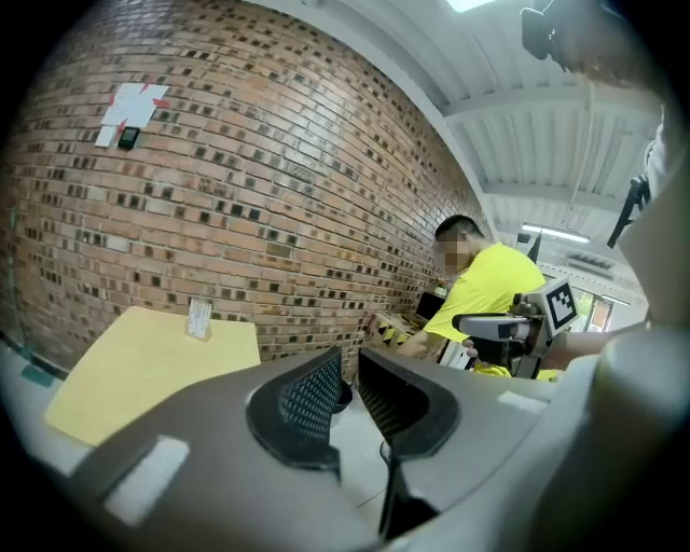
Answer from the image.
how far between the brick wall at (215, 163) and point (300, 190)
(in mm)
382 mm
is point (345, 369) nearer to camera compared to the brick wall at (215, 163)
no
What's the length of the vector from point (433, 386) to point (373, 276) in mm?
1037 mm
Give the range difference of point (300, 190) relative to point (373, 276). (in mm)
-392 mm
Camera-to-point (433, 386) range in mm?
52 mm
